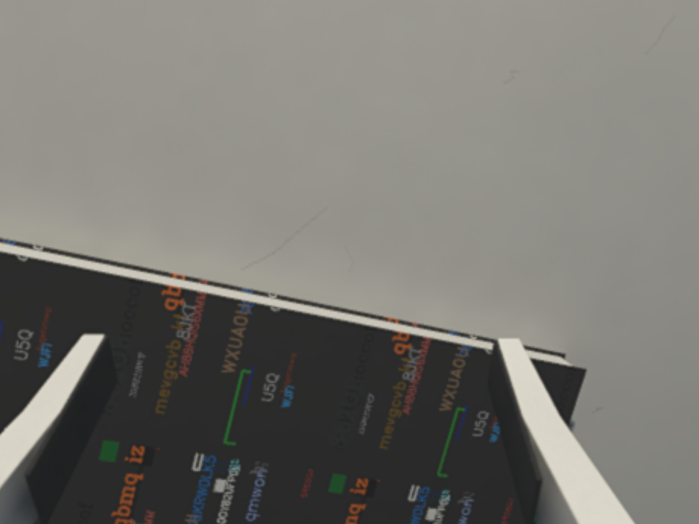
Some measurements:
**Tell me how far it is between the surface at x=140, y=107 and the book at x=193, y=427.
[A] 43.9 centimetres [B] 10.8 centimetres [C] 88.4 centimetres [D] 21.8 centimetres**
B

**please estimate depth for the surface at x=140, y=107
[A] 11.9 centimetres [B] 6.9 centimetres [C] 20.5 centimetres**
C

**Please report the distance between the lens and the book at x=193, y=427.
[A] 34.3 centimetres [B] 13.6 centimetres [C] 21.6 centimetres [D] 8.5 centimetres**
C

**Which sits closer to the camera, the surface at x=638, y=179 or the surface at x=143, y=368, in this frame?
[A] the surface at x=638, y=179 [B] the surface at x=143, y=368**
B

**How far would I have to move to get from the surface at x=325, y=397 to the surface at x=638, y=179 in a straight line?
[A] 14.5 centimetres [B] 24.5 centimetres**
A

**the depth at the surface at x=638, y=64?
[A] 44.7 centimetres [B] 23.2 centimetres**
B

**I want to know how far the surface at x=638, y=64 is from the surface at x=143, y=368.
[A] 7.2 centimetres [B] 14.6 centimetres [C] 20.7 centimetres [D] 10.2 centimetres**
C

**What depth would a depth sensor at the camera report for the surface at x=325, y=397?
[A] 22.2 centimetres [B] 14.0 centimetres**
A

